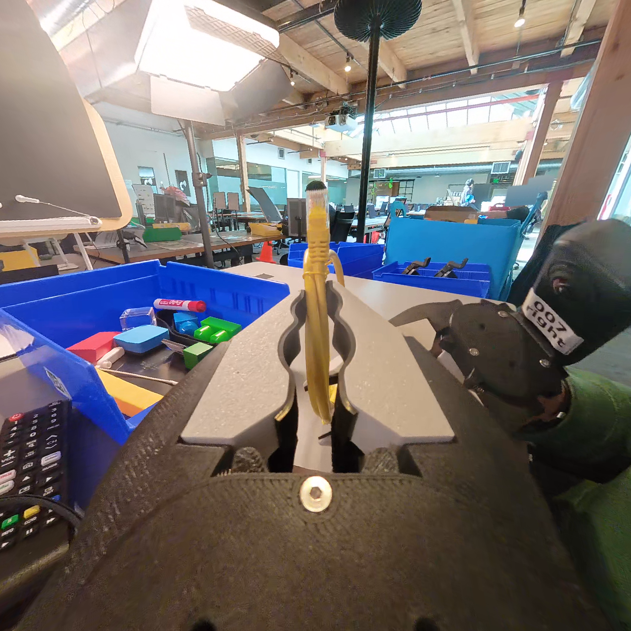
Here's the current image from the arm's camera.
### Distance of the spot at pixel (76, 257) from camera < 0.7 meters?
no

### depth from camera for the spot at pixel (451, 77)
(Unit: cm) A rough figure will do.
474

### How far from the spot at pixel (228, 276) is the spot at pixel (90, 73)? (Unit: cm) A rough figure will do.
513

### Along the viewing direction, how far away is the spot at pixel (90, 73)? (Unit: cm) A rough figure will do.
341

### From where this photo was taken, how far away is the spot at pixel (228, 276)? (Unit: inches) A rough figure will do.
15

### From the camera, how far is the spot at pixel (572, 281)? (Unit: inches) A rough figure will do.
5

